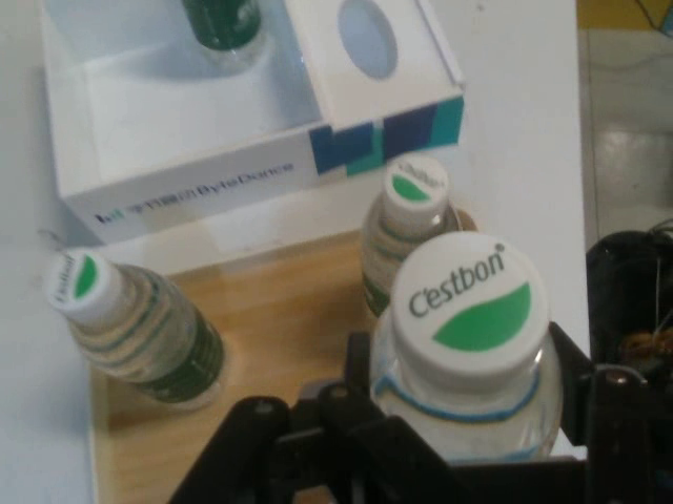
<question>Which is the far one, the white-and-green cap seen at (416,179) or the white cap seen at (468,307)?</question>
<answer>white-and-green cap</answer>
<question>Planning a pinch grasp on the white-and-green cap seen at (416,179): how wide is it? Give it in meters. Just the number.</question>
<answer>0.03</answer>
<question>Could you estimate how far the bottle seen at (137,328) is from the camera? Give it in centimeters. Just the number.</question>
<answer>33</answer>
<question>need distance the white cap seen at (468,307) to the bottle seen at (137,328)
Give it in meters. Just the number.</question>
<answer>0.23</answer>
